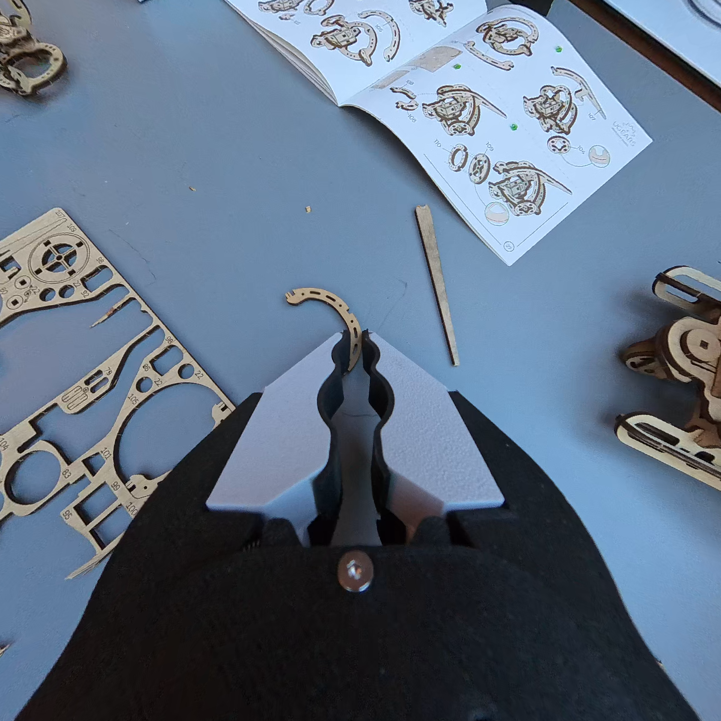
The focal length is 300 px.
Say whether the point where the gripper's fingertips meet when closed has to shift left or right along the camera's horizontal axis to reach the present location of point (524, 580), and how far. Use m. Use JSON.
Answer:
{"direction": "right", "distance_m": 0.028}

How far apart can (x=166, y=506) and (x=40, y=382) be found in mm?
141

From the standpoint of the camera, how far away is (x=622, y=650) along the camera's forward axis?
4.5 centimetres

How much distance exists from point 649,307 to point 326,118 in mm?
221

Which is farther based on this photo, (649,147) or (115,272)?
(649,147)

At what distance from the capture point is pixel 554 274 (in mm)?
171

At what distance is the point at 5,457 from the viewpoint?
13.4 cm

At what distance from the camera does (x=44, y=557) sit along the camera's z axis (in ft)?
0.417

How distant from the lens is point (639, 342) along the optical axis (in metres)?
0.149

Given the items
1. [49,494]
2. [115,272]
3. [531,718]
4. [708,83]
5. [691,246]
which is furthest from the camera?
[708,83]

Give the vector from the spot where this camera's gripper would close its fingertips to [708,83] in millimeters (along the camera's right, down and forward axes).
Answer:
(245, -181, 59)

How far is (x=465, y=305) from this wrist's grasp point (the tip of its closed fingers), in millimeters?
62

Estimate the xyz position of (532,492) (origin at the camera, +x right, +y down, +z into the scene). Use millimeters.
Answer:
(38, 29, 66)

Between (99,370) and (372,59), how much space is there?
0.244 metres

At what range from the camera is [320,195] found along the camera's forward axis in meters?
0.178

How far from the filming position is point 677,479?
0.146 metres

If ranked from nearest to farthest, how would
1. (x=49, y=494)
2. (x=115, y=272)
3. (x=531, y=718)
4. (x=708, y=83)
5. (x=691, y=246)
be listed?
(x=531, y=718) < (x=49, y=494) < (x=115, y=272) < (x=691, y=246) < (x=708, y=83)

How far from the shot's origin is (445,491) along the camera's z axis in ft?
0.219

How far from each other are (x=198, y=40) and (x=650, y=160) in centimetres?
30.6

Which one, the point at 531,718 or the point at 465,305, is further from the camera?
the point at 465,305

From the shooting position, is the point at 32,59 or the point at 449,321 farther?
the point at 32,59

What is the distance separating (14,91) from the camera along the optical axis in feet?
0.599

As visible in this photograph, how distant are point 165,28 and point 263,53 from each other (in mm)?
69

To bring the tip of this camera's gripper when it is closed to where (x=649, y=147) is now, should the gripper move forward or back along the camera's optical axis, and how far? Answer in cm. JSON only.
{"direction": "forward", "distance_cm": 4.2}

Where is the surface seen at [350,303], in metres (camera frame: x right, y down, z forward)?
(-0.006, -0.031, 0.162)

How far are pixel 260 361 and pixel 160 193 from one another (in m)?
0.117

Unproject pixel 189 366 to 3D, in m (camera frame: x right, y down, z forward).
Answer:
(-0.085, 0.003, 0.151)
